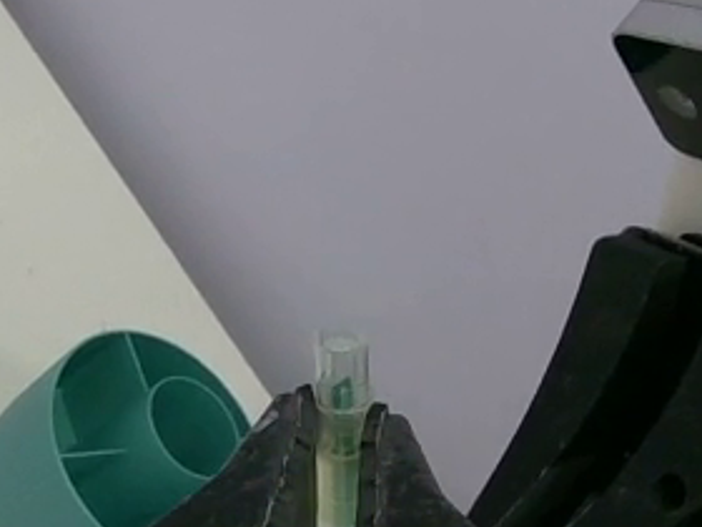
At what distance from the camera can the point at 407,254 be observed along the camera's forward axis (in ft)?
2.55

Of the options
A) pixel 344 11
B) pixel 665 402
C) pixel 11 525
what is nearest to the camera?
pixel 665 402

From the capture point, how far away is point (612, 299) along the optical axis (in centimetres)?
21.4

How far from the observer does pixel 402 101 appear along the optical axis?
752mm

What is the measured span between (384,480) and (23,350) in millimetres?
566

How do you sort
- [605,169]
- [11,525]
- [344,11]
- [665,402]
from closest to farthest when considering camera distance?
1. [665,402]
2. [11,525]
3. [605,169]
4. [344,11]

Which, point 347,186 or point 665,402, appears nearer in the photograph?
point 665,402

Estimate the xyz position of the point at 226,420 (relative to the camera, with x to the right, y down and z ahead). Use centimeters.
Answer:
(-7.0, 8.9, 55.9)

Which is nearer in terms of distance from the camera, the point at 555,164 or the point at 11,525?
the point at 11,525

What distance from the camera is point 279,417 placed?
138 mm

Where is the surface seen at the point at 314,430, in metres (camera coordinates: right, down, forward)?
(-0.005, 0.023, 0.133)

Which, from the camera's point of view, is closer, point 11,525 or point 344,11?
point 11,525

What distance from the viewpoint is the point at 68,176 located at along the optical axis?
760 mm

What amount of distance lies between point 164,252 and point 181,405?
0.26 metres

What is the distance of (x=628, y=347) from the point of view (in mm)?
208

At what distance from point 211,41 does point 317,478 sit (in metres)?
0.72

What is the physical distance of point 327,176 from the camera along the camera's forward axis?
78.9cm

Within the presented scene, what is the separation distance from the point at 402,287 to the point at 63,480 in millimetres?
365

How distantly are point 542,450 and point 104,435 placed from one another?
1.227 ft

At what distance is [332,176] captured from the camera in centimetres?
78.7

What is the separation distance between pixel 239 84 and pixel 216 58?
0.03 meters

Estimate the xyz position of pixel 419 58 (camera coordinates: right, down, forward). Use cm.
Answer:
(5.2, -15.1, 73.9)

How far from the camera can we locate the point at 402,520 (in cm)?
9.6
